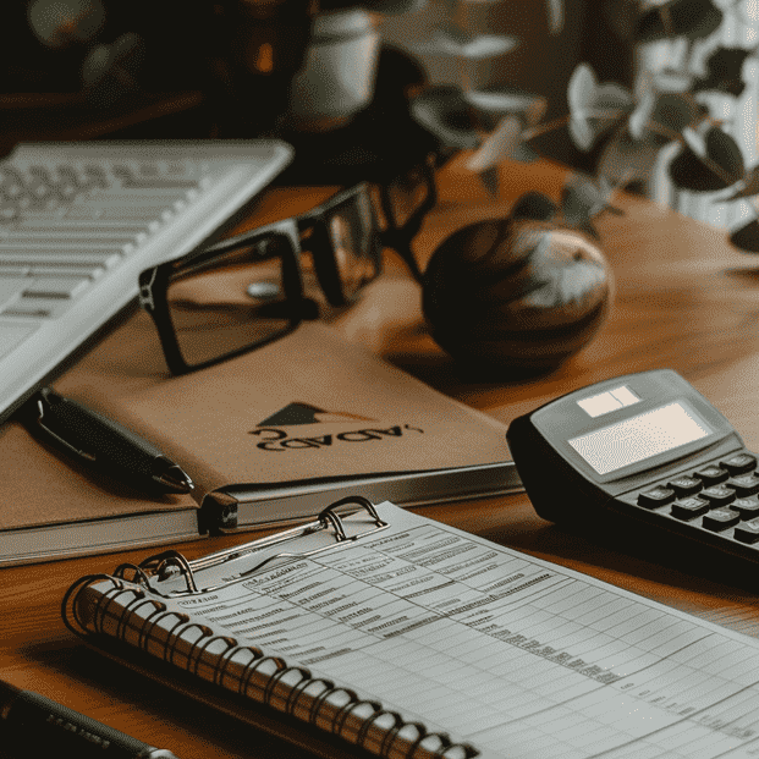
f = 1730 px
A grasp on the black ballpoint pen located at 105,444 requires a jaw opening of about 1.4 cm.
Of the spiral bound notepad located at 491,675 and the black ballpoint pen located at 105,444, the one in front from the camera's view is the spiral bound notepad.
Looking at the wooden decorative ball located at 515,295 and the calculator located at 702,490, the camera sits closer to the calculator.
